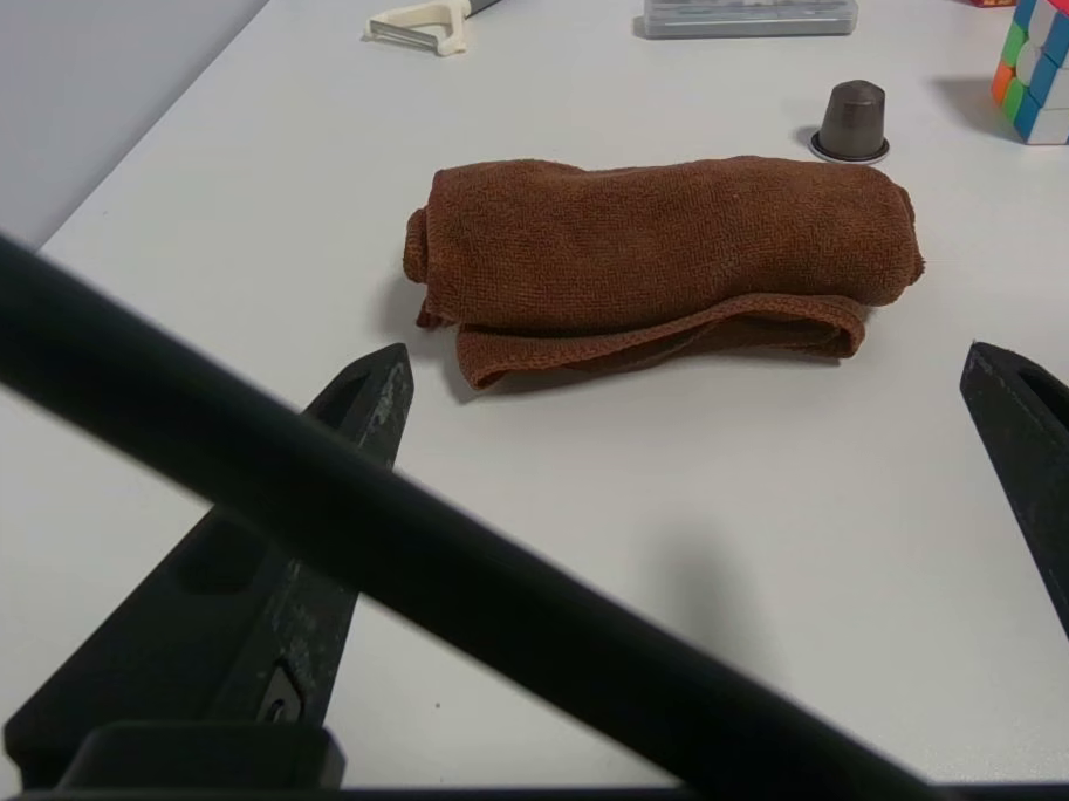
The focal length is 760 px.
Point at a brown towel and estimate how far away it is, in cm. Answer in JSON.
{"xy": [663, 264], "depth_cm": 23.2}
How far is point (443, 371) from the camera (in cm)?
25.3
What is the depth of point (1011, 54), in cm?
36.2
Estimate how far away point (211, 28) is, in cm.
45.6
